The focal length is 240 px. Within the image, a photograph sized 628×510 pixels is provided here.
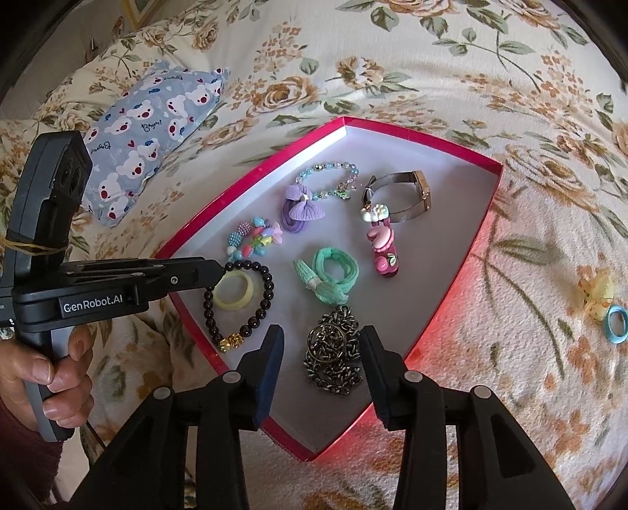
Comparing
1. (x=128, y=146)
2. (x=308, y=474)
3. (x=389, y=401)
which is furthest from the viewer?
(x=128, y=146)

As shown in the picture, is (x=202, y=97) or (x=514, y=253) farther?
(x=202, y=97)

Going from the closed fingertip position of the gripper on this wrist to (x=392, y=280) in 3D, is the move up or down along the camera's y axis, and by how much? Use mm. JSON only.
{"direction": "up", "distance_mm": 29}

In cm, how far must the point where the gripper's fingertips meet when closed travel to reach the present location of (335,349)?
1.5

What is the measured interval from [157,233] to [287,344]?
28.3 cm

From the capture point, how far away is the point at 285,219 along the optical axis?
0.210 meters

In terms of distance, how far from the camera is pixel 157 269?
0.115 m

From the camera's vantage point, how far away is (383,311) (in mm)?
149

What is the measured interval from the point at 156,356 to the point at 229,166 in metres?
0.280

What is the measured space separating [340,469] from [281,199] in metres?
0.231

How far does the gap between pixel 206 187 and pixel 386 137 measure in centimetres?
25.5

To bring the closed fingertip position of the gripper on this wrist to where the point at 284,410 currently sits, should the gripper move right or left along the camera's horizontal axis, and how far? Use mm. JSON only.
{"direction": "left", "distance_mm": 22}

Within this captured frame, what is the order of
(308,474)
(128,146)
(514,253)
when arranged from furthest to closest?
(128,146)
(514,253)
(308,474)

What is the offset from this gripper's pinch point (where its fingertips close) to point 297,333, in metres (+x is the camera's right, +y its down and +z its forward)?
(-0.015, 0.005, 0.024)

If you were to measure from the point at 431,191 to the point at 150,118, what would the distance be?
0.647m

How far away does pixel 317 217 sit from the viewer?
19.8 centimetres

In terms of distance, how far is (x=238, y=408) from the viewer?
2.59 inches

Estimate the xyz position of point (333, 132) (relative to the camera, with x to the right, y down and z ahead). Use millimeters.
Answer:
(20, -179, 281)

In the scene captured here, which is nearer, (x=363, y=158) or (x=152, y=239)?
(x=363, y=158)

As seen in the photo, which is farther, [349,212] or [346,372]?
[349,212]

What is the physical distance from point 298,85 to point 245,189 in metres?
0.380

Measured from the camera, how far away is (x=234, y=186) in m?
0.227

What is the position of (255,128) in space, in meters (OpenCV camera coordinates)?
(-0.129, -0.289, 0.423)

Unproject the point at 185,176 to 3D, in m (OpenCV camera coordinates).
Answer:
(-0.256, -0.178, 0.388)

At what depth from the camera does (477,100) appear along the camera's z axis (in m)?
0.290

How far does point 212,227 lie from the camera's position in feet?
0.747

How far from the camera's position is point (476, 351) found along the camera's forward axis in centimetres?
11.4
